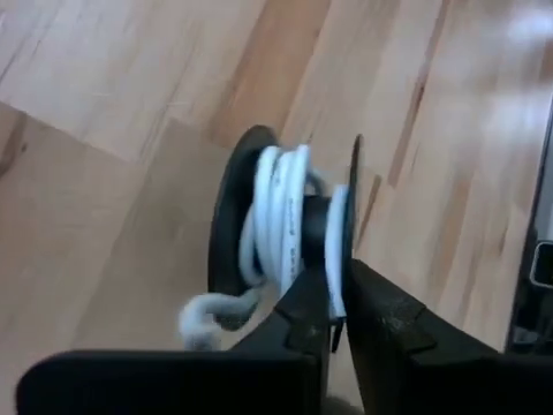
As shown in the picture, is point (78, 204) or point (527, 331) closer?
point (78, 204)

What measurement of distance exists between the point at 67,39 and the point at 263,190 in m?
0.070

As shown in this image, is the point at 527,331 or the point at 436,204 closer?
the point at 436,204

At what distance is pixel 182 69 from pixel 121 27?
22 millimetres

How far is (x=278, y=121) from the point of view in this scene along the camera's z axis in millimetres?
155

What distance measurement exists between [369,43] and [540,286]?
30.3 cm

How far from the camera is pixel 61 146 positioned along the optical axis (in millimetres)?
109

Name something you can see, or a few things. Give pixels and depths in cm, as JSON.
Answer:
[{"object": "small black spool", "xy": [285, 219], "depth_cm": 10.6}]

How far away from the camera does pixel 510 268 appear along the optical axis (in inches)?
13.07

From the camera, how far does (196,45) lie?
0.132 metres

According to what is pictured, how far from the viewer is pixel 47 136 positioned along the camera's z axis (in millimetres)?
107

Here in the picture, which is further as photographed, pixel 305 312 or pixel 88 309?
pixel 88 309

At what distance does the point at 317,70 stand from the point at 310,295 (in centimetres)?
12.0

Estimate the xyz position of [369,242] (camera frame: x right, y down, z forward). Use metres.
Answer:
(0.050, 0.019, 0.198)

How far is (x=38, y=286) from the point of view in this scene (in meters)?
0.108

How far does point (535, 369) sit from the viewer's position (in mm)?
33

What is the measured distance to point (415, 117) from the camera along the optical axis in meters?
0.218

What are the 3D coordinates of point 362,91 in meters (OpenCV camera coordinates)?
(0.044, -0.059, 0.187)
